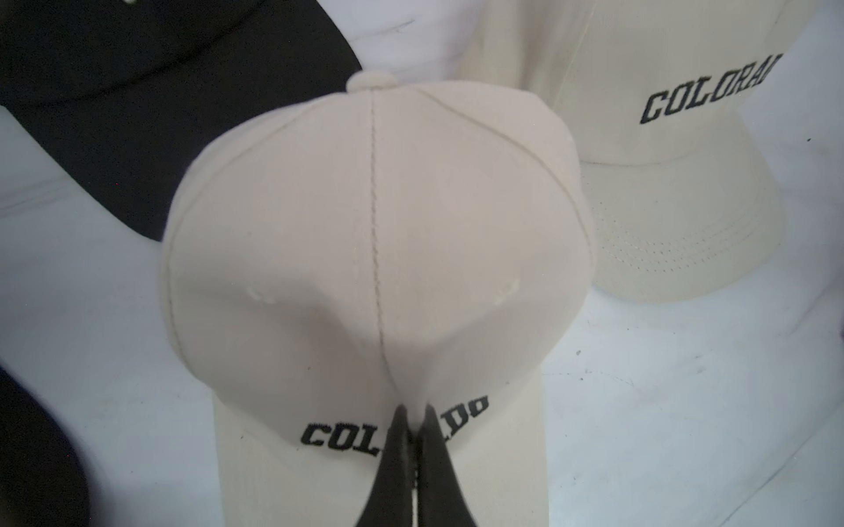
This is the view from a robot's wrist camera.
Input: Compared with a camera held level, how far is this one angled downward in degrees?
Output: 79°.
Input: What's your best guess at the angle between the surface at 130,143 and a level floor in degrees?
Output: 19°.
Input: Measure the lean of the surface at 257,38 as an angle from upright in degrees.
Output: 74°.
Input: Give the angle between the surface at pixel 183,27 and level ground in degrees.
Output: 59°.
